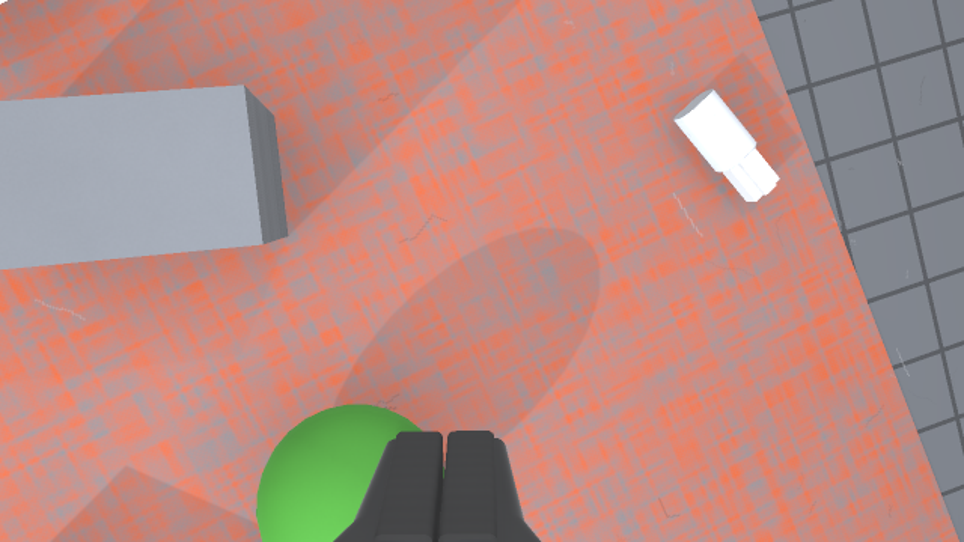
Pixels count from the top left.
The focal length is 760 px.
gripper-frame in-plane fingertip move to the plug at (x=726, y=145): 8.7 centimetres to the right; 3.2 centimetres up
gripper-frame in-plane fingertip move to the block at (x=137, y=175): 7.7 centimetres to the left; 3.4 centimetres up
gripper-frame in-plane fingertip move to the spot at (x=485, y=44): 0.7 centimetres to the right; 6.4 centimetres up
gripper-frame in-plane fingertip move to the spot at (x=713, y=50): 8.6 centimetres to the right; 6.2 centimetres up
